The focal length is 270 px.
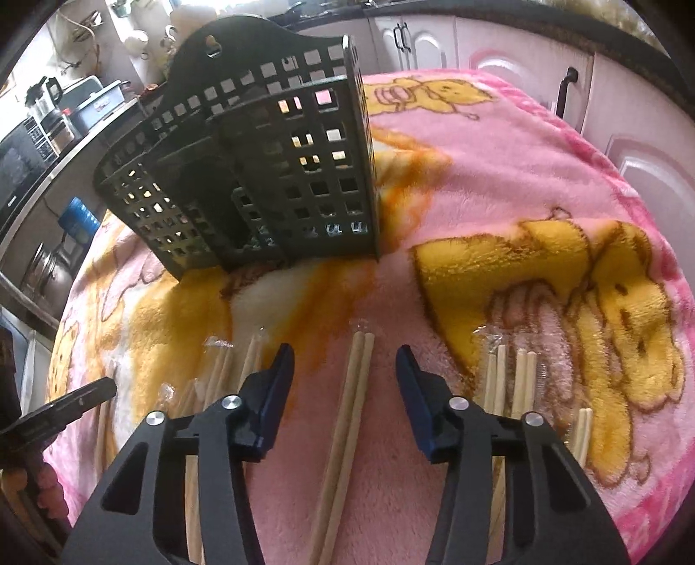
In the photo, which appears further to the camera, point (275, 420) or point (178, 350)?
point (178, 350)

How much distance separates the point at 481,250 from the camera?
0.427 ft

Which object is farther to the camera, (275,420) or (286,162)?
(286,162)

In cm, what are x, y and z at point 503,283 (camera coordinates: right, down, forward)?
(8.5, -0.1, 12.6)

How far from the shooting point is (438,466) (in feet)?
0.31

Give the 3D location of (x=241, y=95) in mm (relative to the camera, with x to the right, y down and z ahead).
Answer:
(-67, -122, 130)

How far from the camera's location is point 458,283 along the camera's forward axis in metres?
0.13

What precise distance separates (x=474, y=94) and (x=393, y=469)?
16.95 inches

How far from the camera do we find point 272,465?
10.8 centimetres

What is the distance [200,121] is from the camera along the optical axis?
129 millimetres

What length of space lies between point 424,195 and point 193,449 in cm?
19.2

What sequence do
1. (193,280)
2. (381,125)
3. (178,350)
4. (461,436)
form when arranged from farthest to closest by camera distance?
(381,125) → (193,280) → (178,350) → (461,436)

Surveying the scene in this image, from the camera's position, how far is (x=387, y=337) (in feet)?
0.43

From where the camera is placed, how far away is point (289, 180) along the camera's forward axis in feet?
0.37

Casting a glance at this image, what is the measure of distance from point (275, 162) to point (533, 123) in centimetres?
30.3

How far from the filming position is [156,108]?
125mm

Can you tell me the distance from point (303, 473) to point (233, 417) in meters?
0.06

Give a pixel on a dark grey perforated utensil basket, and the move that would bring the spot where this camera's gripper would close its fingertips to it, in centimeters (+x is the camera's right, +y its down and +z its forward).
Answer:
[269, 174], offset (-3.6, -8.7, -1.9)
